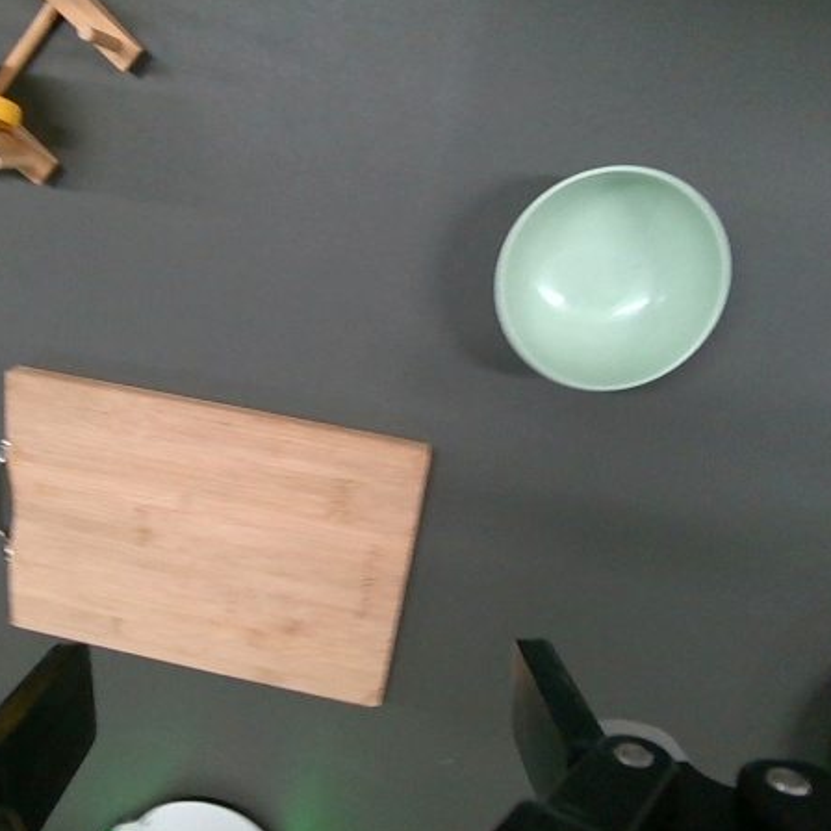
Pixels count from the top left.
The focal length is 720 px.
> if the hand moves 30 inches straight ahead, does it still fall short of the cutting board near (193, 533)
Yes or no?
no
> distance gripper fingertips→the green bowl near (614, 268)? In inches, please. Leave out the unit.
15.3
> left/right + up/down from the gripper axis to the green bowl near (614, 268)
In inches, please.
right: 7.2, up: 5.2
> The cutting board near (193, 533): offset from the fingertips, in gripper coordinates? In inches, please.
left: 4.5, down: 2.6, forward: 15.9
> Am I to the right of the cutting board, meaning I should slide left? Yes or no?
yes
